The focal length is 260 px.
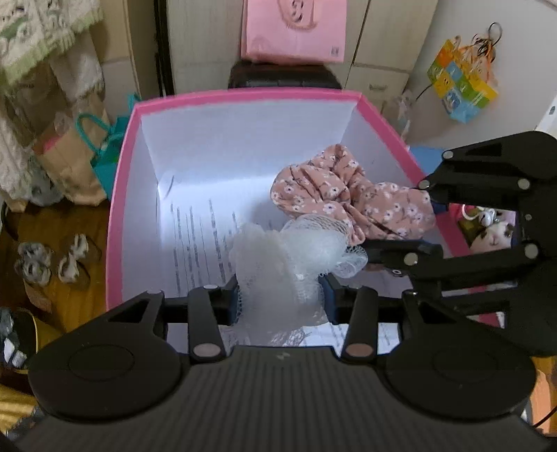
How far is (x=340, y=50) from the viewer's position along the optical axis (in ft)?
2.271

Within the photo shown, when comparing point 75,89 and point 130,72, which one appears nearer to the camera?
point 75,89

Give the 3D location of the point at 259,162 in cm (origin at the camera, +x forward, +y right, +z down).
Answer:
(26.0, -2.2, -5.4)

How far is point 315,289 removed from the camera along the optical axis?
126mm

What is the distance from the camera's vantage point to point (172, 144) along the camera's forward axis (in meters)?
0.211

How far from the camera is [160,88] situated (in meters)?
0.952

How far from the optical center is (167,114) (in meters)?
0.185

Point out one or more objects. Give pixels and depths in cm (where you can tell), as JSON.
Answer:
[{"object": "printed sheet", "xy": [198, 243], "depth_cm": 23.0}, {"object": "open pink box", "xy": [243, 95], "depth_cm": 19.4}, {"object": "white mesh bath puff", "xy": [288, 257]}]

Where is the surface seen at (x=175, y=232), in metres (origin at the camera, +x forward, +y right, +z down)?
(0.231, -0.100, 0.017)

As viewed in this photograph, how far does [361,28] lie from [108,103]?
1066 millimetres

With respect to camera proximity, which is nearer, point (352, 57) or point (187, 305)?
point (187, 305)

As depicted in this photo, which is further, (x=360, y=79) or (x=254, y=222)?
(x=360, y=79)

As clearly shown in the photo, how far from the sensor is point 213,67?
785 mm

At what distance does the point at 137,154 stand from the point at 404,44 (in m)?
1.163

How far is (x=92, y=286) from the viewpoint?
0.784 meters

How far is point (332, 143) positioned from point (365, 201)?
0.133m

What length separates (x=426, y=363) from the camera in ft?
0.156

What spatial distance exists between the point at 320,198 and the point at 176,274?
143 mm
